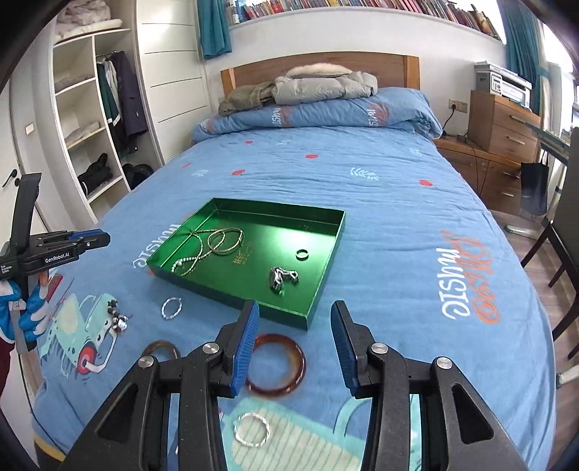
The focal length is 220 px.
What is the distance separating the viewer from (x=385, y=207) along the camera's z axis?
0.45m

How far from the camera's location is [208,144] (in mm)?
1143

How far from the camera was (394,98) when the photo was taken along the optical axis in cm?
97.4

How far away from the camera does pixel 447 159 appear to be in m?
1.09

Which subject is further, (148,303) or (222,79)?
(222,79)

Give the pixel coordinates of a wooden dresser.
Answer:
[503,123]

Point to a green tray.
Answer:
(232, 294)

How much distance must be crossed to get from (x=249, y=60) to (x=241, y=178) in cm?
150.3

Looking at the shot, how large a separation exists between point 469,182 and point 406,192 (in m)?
1.12

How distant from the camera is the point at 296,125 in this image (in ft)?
3.71

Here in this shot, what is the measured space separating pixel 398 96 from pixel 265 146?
86.4cm

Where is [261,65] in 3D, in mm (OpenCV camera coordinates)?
(-267, -1425, 1310)

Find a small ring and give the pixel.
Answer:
(302, 254)

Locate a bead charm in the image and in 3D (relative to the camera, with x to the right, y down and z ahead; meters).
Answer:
(118, 319), at (-0.308, 0.125, 0.283)

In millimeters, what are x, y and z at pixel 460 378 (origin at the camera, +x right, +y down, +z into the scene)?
(57, 45, 51)

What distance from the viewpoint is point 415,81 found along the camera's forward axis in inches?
42.51

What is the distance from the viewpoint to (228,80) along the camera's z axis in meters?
1.43

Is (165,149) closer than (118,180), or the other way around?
(118,180)

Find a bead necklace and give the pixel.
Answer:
(190, 263)

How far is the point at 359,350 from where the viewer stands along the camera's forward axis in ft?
0.24

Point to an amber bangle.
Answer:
(277, 364)

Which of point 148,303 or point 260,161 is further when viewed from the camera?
point 260,161

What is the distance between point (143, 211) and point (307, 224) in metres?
0.54
